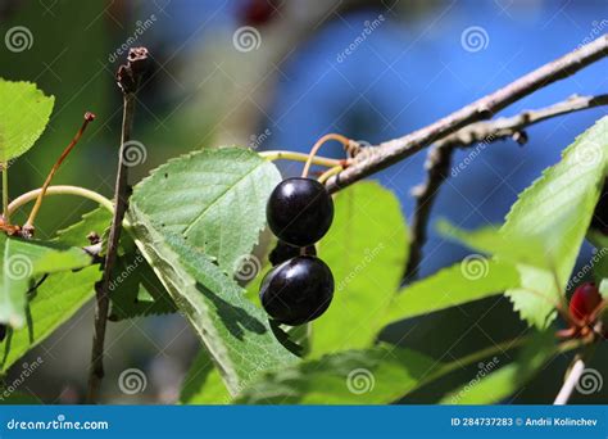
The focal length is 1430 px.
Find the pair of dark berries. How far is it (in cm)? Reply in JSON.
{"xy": [298, 253], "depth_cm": 37.8}
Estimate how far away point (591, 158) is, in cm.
33.8
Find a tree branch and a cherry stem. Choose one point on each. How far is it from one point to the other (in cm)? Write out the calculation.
Tree branch: pixel (121, 207), depth: about 32.1 cm
Cherry stem: pixel (55, 168), depth: about 34.4 cm
Offset in the image plane: about 2.1 cm
Depth offset = 34.4 - 32.1 = 2.3 cm
Distance = sqrt(offset in the image plane^2 + depth offset^2) = sqrt(2.1^2 + 2.3^2) = 3.1 cm
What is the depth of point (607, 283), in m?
0.352
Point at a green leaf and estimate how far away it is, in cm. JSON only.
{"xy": [345, 379], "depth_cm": 29.6}
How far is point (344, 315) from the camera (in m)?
0.427
